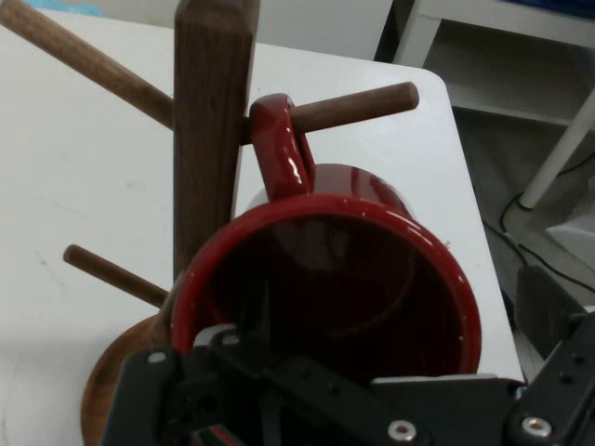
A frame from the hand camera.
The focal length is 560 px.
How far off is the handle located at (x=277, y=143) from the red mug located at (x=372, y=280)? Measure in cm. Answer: 9.3 cm or so.
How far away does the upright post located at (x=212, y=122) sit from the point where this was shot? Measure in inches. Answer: The camera is 7.0 in from the upright post located at (x=212, y=122).
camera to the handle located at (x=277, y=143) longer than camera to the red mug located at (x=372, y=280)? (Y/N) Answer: N
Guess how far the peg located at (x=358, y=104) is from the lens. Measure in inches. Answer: 7.1 in.
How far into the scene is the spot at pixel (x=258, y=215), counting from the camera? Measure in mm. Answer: It's about 166 mm away.
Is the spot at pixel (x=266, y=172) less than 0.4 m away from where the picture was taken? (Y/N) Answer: Y
